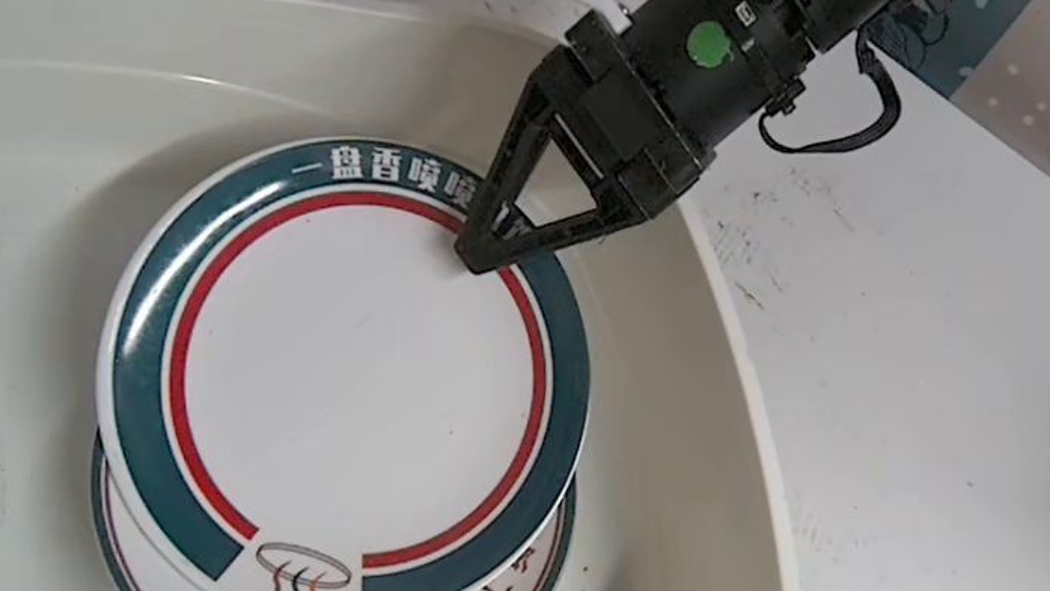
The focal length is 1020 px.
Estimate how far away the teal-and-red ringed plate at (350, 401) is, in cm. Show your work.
Real span ≈ 18.0 cm
Edges: (170, 211), (507, 561)
Span in pixels = √((507 - 170)² + (561 - 211)²) = 486 px
Distance = focal length × real span / span in pixels = 1020 × 18.0 / 486 = 37.8 cm
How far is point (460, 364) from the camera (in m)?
0.433
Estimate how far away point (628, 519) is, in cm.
45.6
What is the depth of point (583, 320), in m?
0.494
